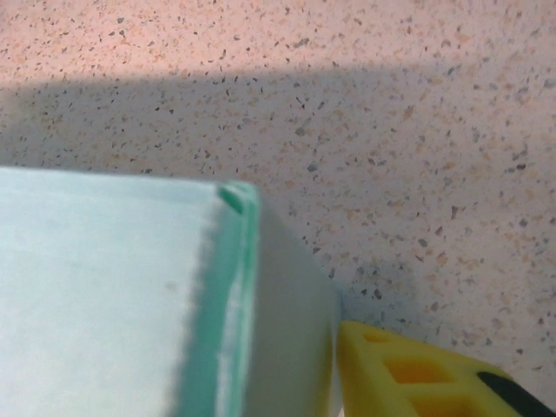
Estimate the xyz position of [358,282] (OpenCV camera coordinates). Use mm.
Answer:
(29, 26, 124)

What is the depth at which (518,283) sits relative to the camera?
0.111 meters

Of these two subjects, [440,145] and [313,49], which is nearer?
[440,145]

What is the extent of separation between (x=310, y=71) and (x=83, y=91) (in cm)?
12.4

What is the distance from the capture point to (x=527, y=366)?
0.346 feet

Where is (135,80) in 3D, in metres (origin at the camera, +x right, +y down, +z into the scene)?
(-0.075, -0.068, 0.175)

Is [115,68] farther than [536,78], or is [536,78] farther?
[115,68]

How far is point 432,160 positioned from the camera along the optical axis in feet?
0.418

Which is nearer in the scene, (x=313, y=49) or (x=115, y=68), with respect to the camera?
(x=313, y=49)

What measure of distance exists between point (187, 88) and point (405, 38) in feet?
0.332

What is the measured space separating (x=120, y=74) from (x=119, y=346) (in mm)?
172

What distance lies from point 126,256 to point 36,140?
6.99 inches

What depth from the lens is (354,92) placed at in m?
0.142

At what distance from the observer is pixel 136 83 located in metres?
0.174

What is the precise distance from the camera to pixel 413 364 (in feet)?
0.230

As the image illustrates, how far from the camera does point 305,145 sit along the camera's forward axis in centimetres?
14.2

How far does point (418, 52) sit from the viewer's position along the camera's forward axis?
0.139m
